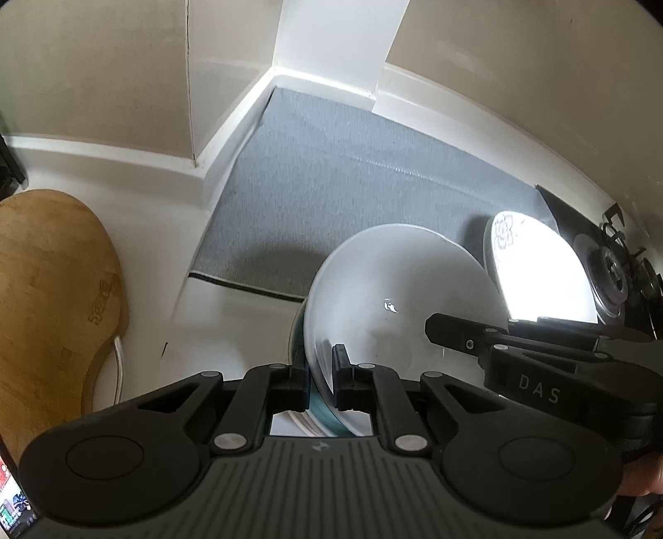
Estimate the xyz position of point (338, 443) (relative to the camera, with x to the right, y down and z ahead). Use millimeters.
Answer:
(3, 36, 61)

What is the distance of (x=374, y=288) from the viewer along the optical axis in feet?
0.590

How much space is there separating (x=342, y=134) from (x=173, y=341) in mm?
312

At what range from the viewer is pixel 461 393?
8.3cm

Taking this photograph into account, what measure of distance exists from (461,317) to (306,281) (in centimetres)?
13.9

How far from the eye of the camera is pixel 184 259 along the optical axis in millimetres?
252

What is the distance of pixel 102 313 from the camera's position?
0.197 m

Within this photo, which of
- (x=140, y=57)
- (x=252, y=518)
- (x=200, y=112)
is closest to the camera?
(x=252, y=518)

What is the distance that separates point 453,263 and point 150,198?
27.2 cm

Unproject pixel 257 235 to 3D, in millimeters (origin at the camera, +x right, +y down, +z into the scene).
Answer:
(-61, -38, 275)

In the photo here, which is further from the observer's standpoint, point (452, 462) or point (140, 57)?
point (140, 57)

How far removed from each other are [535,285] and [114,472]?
0.420 metres

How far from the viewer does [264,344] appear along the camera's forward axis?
0.236 m

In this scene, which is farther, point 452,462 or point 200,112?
point 200,112

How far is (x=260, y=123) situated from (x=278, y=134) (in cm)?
2.6

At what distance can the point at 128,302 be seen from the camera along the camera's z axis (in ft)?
0.733

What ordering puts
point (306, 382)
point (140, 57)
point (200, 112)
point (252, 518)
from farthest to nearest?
point (200, 112) → point (140, 57) → point (306, 382) → point (252, 518)

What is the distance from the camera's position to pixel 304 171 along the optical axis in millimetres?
325

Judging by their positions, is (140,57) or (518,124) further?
(518,124)

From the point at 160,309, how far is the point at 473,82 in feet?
1.893

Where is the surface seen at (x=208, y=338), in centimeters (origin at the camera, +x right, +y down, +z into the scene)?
(-9.2, 4.7, 22.7)

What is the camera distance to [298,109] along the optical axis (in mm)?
356

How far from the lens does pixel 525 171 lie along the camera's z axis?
1.585 ft
